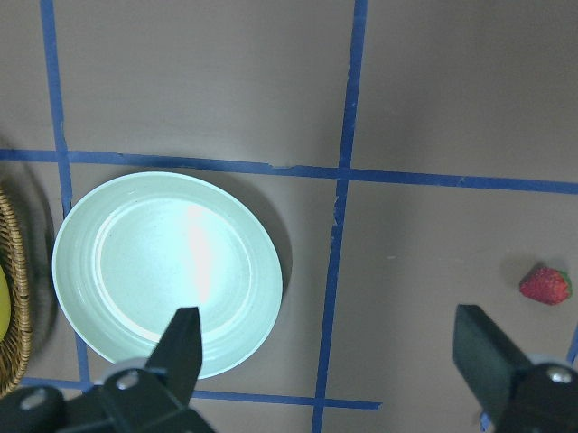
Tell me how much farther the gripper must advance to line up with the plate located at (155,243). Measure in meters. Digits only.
0.207
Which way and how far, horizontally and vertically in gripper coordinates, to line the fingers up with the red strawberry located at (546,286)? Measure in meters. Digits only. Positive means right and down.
[0.196, 0.061]
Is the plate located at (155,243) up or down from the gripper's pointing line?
down
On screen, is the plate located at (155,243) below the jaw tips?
no
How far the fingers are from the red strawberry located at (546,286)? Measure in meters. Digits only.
0.282
